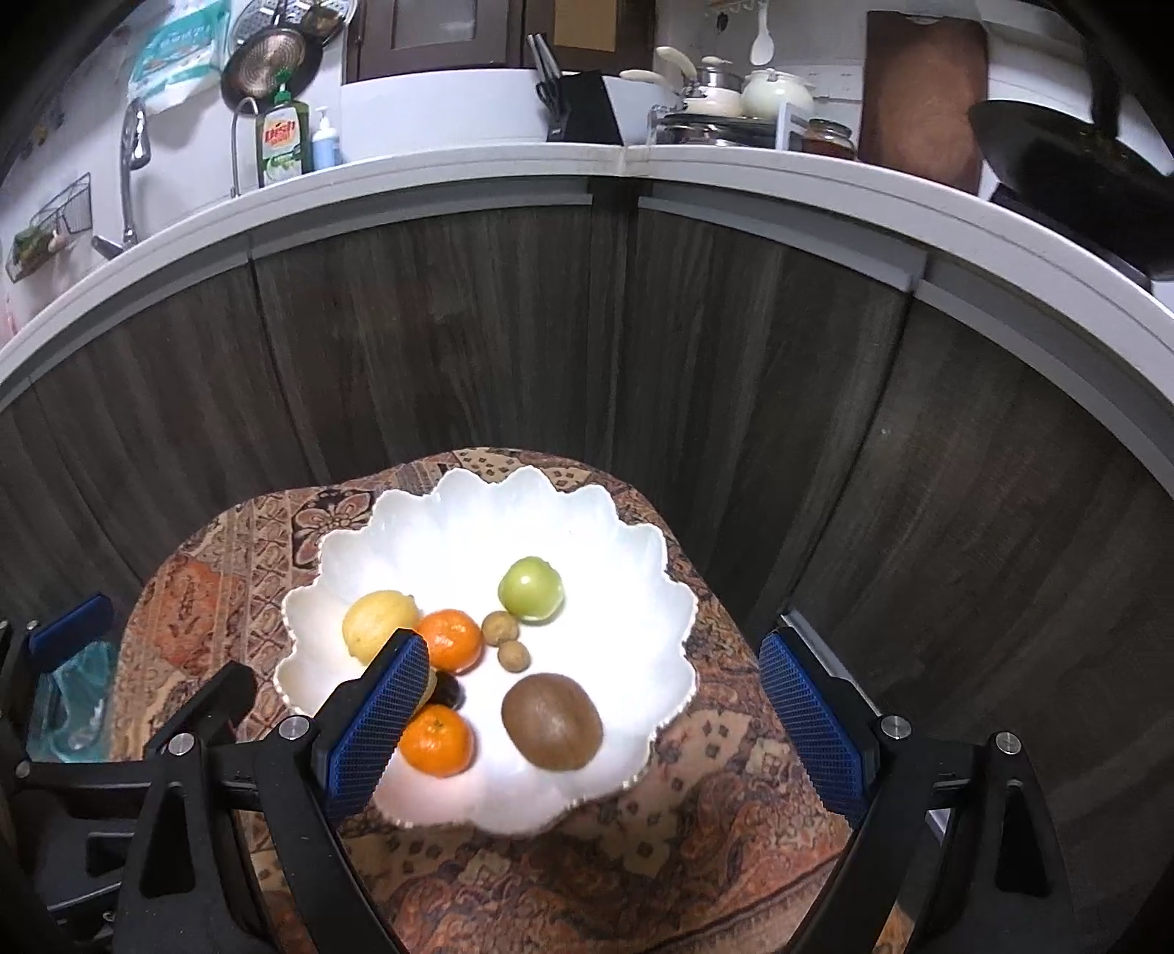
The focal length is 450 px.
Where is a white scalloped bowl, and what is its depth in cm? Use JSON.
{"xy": [446, 548], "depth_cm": 36.6}
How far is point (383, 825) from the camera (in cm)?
21.5
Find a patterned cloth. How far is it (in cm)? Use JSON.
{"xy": [723, 846], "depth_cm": 21.4}
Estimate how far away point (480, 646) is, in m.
0.30
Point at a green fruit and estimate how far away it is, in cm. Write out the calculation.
Pixel: (527, 591)
Endpoints: (509, 569), (554, 613)
Apparent size = √((554 − 509)² + (613 − 569)²) = 63 px
True size ≈ 4.5 cm
Depth = focal length × true size / apparent size = 450 × 4.5 / 63 = 32.1 cm
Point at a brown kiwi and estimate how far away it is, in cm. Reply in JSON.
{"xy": [548, 713], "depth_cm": 23.6}
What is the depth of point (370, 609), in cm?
27.7
